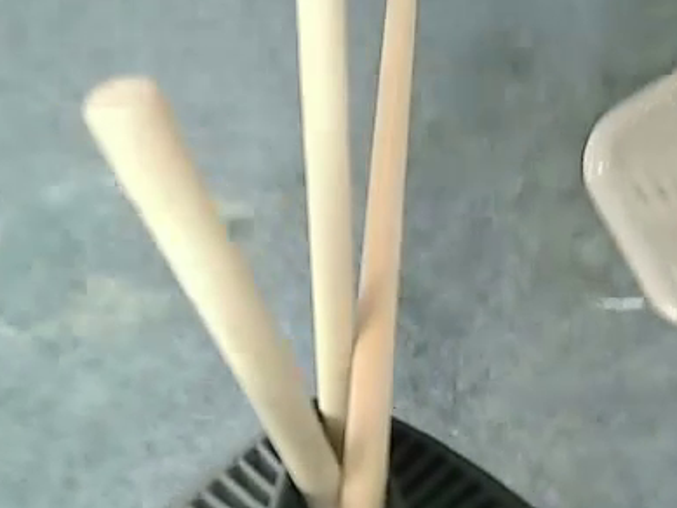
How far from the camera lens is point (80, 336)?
26.7 centimetres

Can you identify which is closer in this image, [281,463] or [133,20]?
[281,463]

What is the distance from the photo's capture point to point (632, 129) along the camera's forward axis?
209 mm

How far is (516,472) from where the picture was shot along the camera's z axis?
0.818 feet

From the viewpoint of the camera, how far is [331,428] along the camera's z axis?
0.120 m

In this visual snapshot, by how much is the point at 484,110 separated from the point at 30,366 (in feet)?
0.563

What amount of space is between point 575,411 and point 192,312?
5.09 inches

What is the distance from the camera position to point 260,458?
0.111 meters

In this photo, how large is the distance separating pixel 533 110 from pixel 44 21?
16.0 centimetres

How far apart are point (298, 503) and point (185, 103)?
179 millimetres

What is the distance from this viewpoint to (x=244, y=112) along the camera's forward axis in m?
0.260

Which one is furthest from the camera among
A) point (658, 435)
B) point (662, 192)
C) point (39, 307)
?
point (39, 307)

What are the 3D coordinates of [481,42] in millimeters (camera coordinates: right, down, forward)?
(45, -67, 250)

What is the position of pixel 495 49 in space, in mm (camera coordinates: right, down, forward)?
(49, -64, 249)

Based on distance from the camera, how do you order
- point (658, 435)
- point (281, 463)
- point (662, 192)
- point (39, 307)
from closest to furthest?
point (281, 463) < point (662, 192) < point (658, 435) < point (39, 307)

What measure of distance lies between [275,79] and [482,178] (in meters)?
0.074

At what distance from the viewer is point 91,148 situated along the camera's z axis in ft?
0.876

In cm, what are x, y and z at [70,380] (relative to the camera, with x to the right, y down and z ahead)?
(-8.9, 4.2, 26.7)

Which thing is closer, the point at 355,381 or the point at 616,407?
the point at 355,381

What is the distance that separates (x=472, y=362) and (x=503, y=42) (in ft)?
0.335

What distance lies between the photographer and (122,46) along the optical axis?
10.41 inches

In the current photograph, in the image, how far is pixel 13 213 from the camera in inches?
10.64
